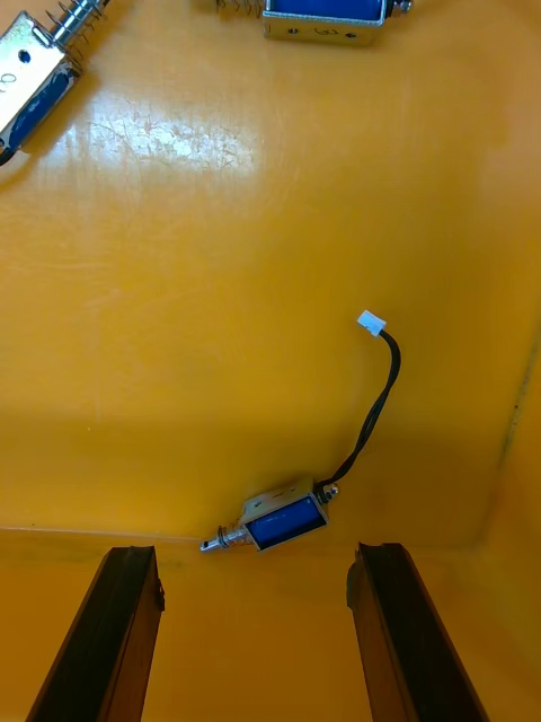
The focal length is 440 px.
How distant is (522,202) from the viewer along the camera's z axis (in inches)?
5.36

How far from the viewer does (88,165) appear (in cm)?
13.1

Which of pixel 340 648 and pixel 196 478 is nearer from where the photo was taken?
pixel 340 648

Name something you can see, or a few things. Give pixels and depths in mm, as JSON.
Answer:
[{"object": "white plug", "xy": [371, 323], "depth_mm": 143}]

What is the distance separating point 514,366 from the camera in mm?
155

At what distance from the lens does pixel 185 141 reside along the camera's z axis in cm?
12.9

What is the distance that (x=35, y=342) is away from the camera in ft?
0.490

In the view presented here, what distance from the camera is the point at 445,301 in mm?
146

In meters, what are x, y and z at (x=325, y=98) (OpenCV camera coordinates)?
(0.019, -0.072, 0.126)

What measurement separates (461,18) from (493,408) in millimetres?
123

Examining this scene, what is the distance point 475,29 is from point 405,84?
2.2cm

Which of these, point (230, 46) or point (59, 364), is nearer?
point (230, 46)

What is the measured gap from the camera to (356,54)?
12.2cm

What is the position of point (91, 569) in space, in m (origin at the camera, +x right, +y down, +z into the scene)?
(-0.063, 0.082, 0.164)

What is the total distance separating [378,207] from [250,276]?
0.147ft

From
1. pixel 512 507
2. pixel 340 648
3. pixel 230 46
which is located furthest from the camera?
pixel 512 507

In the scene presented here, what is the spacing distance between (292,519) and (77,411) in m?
0.087

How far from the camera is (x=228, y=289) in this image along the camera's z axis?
0.144 meters
